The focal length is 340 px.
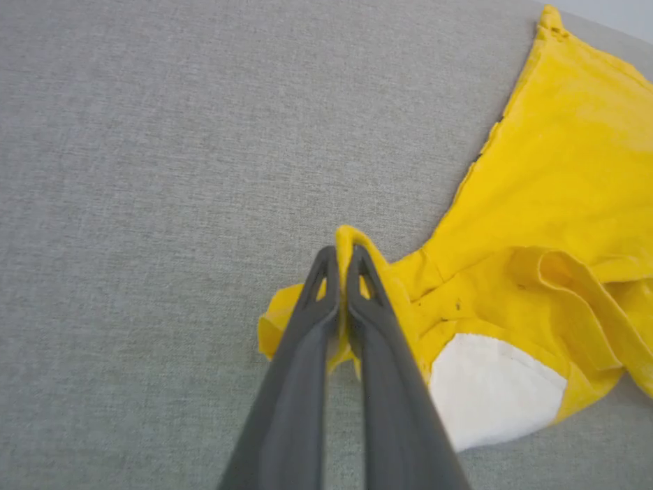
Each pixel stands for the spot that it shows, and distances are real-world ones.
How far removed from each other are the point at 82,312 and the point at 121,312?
0.60 inches

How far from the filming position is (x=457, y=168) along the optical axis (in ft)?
0.673

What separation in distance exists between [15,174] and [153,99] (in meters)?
0.074

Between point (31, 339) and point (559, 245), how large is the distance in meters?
0.267

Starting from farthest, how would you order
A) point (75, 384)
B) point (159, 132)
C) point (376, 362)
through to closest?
point (159, 132) > point (75, 384) > point (376, 362)

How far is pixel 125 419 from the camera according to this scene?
0.135 metres

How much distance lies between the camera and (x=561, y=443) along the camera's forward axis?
0.171 m

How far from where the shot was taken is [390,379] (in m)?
0.065

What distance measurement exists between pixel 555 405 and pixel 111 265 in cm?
21.1

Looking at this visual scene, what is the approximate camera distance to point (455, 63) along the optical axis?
245mm

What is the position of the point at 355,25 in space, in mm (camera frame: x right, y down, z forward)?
(21, -159, 237)

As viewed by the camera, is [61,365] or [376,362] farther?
[61,365]

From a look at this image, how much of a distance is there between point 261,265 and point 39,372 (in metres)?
0.097

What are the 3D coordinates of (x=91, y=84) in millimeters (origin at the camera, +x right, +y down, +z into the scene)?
(-126, -86, 177)

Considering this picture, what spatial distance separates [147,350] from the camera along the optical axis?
14.3 centimetres

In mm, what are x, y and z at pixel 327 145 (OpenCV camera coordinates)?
(1, -57, 191)

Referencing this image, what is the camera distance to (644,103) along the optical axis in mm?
286

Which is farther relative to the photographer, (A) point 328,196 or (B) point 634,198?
(B) point 634,198

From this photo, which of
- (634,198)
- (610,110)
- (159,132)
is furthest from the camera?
(610,110)

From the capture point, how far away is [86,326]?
0.461 feet

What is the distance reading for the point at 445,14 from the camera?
0.893ft

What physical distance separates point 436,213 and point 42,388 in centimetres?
19.8
